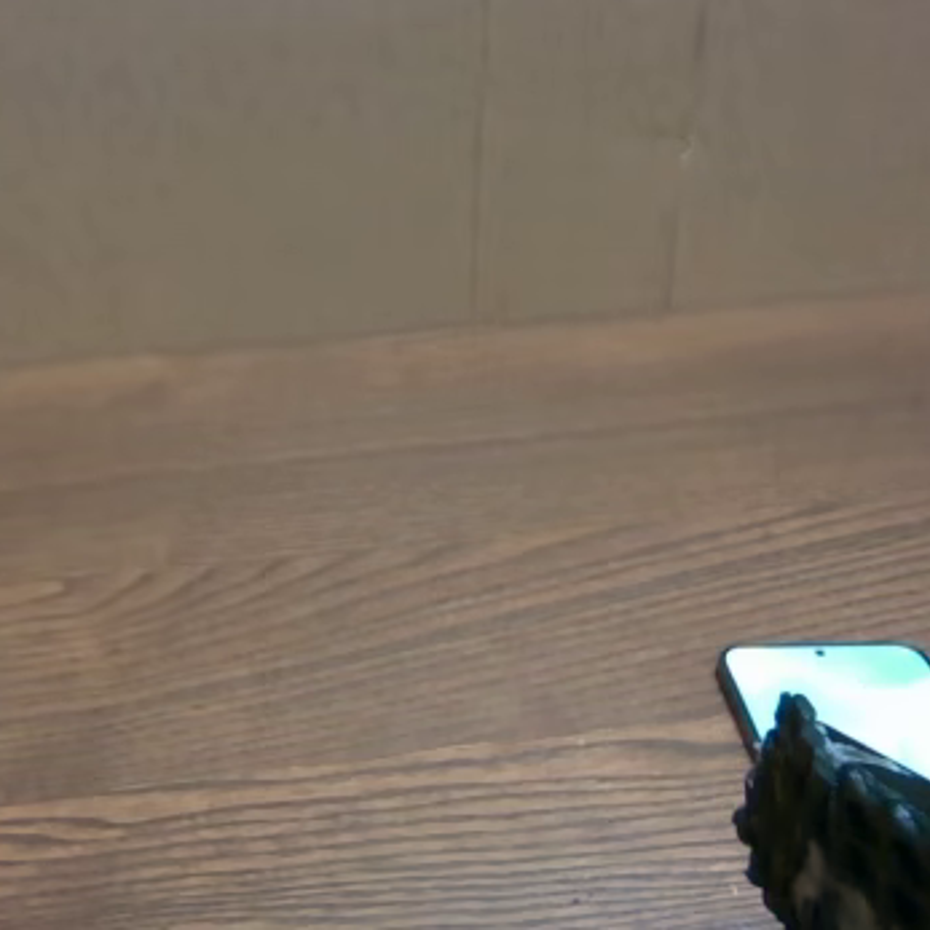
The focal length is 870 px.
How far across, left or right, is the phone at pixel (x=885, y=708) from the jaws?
Around 18.6 cm to the right.
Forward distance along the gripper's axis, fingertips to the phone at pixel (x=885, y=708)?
Close to 16.0 cm.
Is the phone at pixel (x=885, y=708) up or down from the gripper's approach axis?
You'd move down.
